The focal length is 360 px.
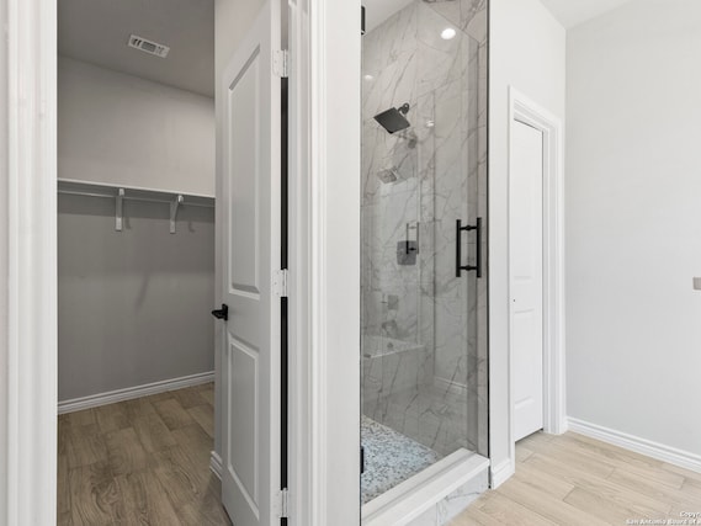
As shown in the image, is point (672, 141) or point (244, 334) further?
point (672, 141)

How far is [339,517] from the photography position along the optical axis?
122 cm

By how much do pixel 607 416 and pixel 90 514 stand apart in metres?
3.06

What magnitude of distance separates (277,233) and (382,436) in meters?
1.57

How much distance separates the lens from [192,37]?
8.50 feet

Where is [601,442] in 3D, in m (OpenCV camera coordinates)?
(1.66, 1.19, 2.44)

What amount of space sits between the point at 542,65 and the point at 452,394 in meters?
2.20

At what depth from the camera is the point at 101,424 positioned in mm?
2544

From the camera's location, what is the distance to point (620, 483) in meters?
1.98

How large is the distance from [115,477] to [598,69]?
3947mm

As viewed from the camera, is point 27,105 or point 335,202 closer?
point 27,105

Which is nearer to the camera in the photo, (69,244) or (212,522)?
(212,522)

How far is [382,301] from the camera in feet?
7.61

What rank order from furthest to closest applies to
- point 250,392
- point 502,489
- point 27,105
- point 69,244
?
point 69,244
point 502,489
point 250,392
point 27,105

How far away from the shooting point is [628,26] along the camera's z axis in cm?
237

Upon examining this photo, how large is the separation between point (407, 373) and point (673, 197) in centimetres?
192

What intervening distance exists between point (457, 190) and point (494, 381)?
1.09 meters

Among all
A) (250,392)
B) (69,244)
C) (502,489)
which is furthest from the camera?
(69,244)

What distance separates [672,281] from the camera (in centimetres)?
221

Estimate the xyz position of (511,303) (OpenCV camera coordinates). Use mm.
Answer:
(951, 241, 2153)

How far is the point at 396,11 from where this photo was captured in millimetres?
2253

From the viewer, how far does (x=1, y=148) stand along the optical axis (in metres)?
0.66

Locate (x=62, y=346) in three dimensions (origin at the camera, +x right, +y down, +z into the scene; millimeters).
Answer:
(-2241, 651, 2692)
